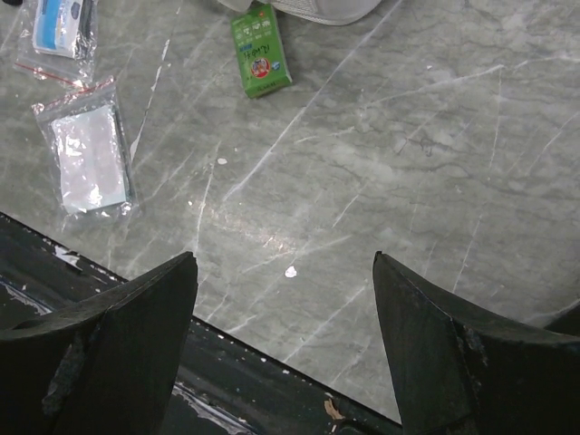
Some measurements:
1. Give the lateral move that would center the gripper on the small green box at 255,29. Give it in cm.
2.7 centimetres to the left to line up with the small green box at 255,29.
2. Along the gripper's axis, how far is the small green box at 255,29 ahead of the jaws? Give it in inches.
The small green box at 255,29: 7.6 inches.
